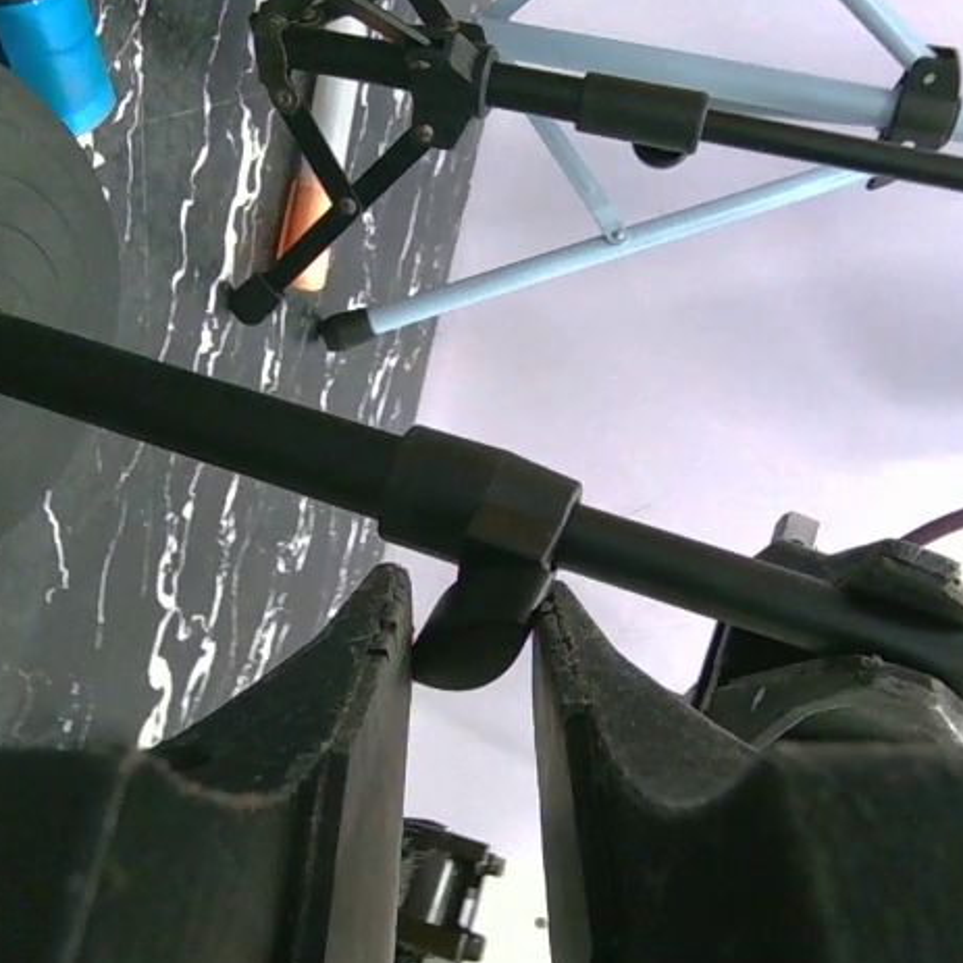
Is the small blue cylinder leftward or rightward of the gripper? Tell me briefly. Confirmed: left.
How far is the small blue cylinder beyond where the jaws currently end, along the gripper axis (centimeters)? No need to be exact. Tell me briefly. It's 12 cm.
